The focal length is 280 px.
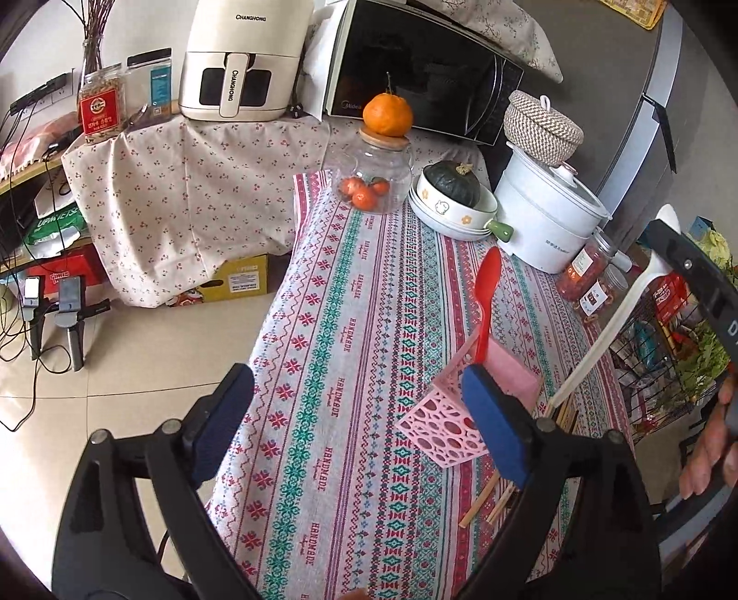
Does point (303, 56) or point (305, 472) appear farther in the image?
point (303, 56)

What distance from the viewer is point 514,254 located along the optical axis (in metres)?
0.47

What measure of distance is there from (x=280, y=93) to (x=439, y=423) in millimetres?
572

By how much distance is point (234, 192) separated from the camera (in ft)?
1.72

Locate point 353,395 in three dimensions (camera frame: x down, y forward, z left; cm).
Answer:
(9.9, 25.6, 0.3)

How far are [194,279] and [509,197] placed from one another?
2.046 feet

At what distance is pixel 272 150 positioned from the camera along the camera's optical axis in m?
0.49

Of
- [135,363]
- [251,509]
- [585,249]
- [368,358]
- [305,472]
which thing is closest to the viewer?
[251,509]

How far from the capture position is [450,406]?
17.4 cm

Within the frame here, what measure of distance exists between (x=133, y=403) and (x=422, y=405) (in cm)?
58.7

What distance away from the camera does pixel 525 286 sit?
43.4 cm

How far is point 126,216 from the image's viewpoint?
0.40 metres

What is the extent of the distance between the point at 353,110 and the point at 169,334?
2.022 feet

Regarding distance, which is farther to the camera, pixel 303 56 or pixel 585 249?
pixel 303 56

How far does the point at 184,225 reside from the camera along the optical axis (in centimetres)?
50.4

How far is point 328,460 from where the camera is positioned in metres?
0.21

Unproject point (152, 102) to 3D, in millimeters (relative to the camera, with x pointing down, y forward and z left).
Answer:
(-346, 332, 375)

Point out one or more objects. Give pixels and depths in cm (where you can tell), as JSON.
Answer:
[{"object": "patterned tablecloth", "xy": [350, 323], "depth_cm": 30.6}, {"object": "glass jar", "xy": [369, 185]}, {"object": "pink perforated utensil holder", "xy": [442, 424], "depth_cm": 18.9}, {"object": "red spoon", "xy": [488, 295], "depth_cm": 20.5}, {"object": "dark squash", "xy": [449, 185], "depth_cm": 41.3}, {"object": "white pot", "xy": [552, 213], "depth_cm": 38.0}]
